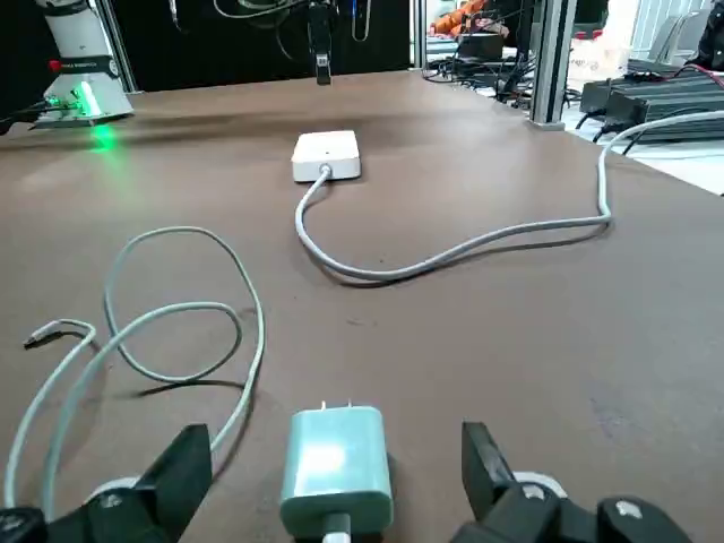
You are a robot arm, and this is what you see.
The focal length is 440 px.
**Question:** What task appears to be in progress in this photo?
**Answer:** The robot appears to be handling or connecting items on a brown tabletop, though the exact goal is not clear.

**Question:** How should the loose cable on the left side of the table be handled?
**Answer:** It should be gripped gently near its connector and moved slowly, so that its loops do not tangle or pull on other items.

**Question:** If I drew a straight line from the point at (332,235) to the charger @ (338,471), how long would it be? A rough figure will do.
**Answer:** 11 inches

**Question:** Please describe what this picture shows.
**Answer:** The picture shows a brown tabletop with a pale blue-green plug adapter, a white box-shaped device and light-coloured cables, with black gripper parts in the foreground and part of a white robot arm base with a green light in the background.

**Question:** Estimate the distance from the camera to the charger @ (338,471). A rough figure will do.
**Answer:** 7 inches

